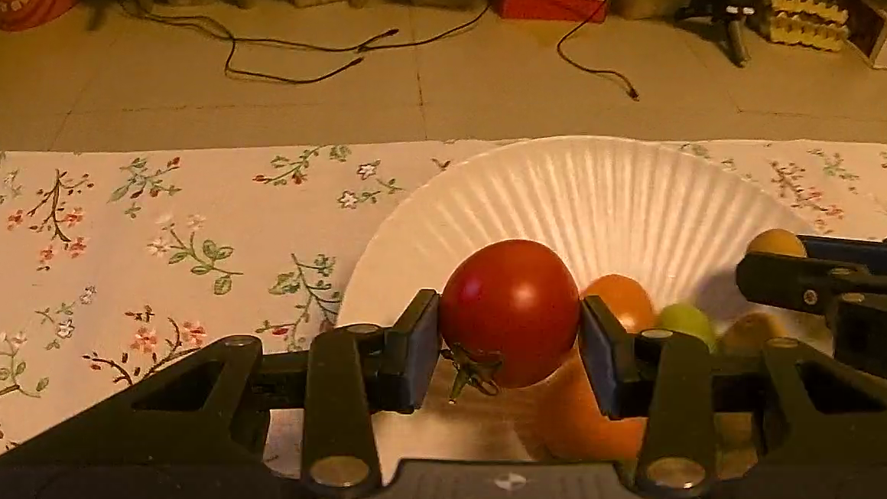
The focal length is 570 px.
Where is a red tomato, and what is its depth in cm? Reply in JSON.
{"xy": [511, 298], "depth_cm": 13.1}
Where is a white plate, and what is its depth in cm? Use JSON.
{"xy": [660, 216], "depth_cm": 23.9}
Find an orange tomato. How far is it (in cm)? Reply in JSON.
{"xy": [570, 422], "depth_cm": 15.7}
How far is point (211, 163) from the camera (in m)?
0.247
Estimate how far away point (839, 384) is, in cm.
7.5
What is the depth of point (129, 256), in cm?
20.1
